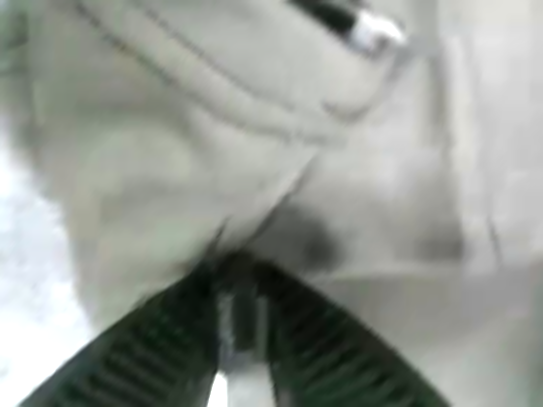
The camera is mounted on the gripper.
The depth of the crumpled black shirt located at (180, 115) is 12 cm.
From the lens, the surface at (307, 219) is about 13 cm away.
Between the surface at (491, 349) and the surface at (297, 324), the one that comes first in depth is the surface at (297, 324).
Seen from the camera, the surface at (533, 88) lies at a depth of 11 cm.
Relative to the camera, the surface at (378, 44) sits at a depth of 11 cm.
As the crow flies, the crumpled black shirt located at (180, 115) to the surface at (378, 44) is 4 cm.
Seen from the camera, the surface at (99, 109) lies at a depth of 12 cm.
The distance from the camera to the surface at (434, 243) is 13 cm.
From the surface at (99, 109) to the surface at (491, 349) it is 10 cm.
